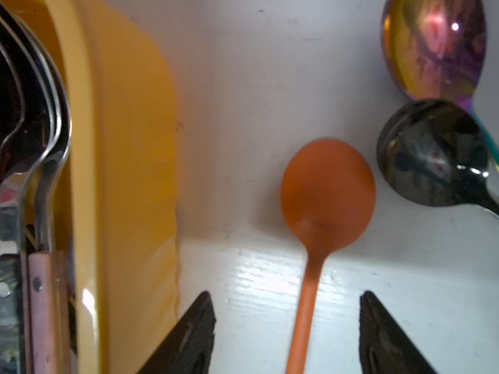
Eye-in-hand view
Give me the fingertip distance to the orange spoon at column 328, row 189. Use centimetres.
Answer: 4.4
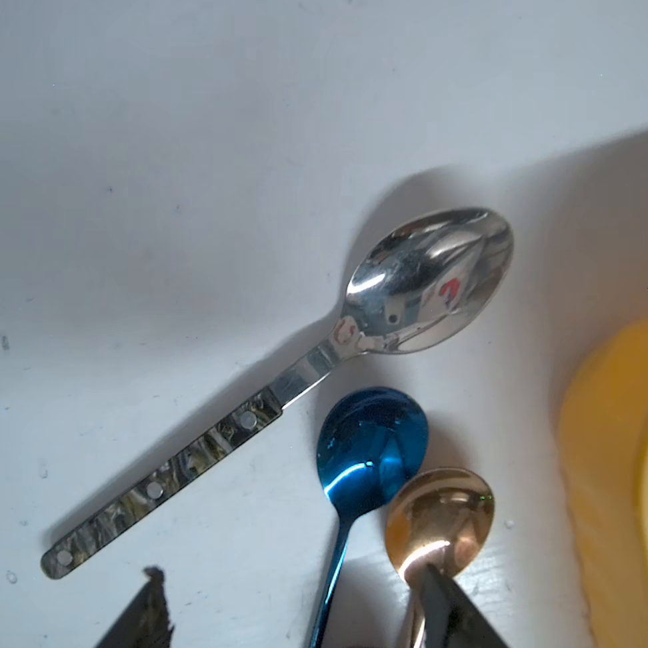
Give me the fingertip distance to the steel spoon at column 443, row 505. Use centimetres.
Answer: 8.2
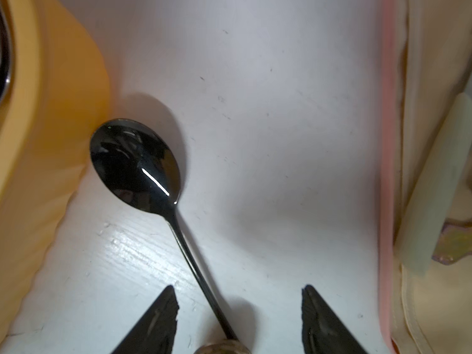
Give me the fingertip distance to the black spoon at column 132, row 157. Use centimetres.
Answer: 8.0
